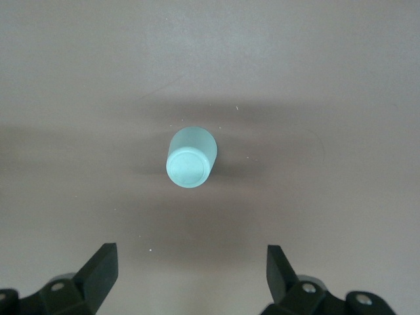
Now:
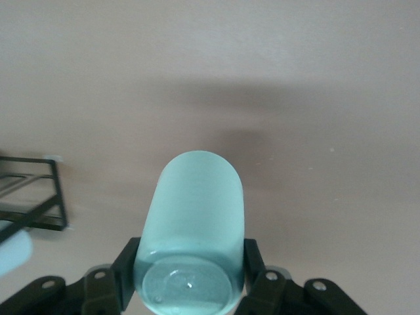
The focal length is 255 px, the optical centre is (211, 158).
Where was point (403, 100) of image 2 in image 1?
[292, 59]
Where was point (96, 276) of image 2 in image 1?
on the gripper
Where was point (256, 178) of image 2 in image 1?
[170, 141]
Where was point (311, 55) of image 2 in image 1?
[205, 17]
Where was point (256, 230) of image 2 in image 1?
[176, 194]
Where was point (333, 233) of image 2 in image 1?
[248, 193]
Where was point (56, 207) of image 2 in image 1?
out of view
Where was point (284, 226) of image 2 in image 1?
[202, 189]
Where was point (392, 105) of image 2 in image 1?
[284, 64]
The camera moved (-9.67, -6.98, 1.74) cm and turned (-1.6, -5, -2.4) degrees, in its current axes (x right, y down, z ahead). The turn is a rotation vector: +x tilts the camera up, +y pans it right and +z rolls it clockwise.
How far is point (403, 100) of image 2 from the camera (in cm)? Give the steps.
In image 1: (292, 59)
Lens distortion: small
With the camera's turn undone = (292, 59) rotated by (1.6, 5, 2.4) degrees = (323, 51)
Parallax in x = 323 - 403 = -80 px
Pixels from centre = 323 - 211 = 112 px
Depth = (focal length * move right - pixels from centre * move ahead) / parallax = (255 * (-9.67) - 112 * 1.74) / (-80) = (-2465.85 - 194.88) / (-80) = -2660.73 / (-80) = 33.3 cm
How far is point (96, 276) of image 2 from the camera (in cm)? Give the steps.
In image 1: it moves with the camera, so can't triangulate
Depth by eye: about 11.2 cm
